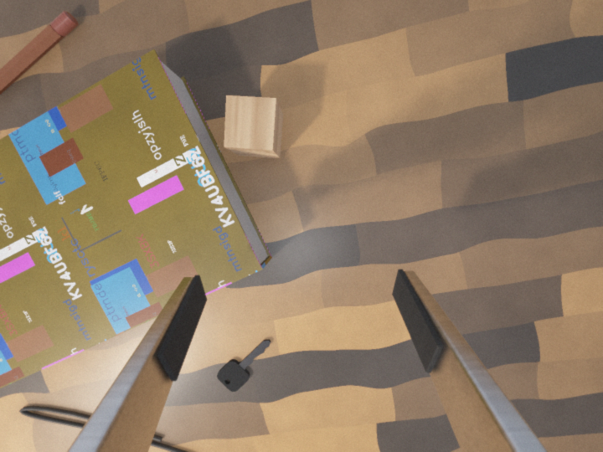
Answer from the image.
In a straight line, how far is the pencil from the fingertips, in millimetres?
228 mm.

Teleop check — nudging the hand 20 mm forward, would it still be short of the book?
Yes.

what sideways move puts the gripper in line with the key, in millimetres?
Left by 44 mm.

The book is on the left or the right of the end effector?
Left.

